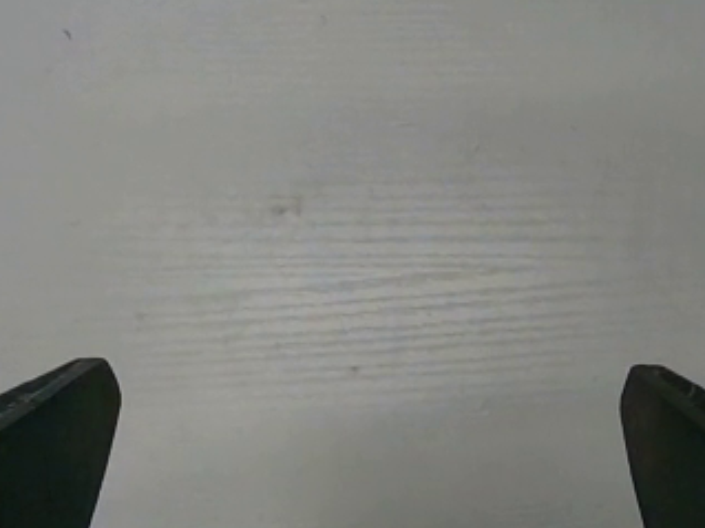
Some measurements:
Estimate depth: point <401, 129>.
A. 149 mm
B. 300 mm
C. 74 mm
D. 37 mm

B

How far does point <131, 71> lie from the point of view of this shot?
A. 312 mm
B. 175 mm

A

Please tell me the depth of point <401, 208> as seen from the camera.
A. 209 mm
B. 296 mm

B

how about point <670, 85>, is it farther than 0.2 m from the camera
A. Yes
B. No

A

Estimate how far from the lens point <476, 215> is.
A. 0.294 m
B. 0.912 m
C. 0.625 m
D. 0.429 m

A

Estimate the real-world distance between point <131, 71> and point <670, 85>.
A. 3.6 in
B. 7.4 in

B

